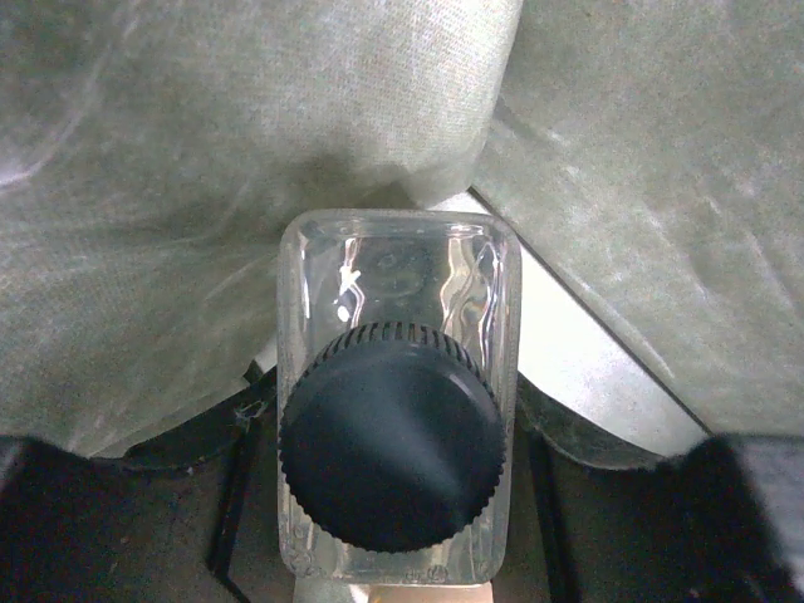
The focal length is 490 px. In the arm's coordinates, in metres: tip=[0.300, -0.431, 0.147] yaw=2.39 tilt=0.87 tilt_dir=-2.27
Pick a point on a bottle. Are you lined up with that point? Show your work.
Bottle: at (425, 282)
Where the gripper would land if it went straight down: (394, 359)
Offset right in the image ~ 0.010 m
Offset up in the image ~ 0.022 m
Image right, in the arm's axes = (cos(yaw), sin(yaw)) = (cos(2.39), sin(2.39)) = (-0.731, 0.683)
Image up, in the arm's axes = (-sin(yaw), cos(yaw)) = (-0.683, -0.731)
Move = offset right * image right + offset up * image up = 0.010 * (-0.731, 0.683) + 0.022 * (-0.683, -0.731) = (-0.022, -0.009) m
New position = tip + move = (0.300, -0.431) + (-0.022, -0.009) = (0.278, -0.440) m
Distance to move = sqrt((-0.022)**2 + (-0.009)**2) = 0.024 m
Lined up (within 0.02 m)? 0.024 >= 0.02, so no
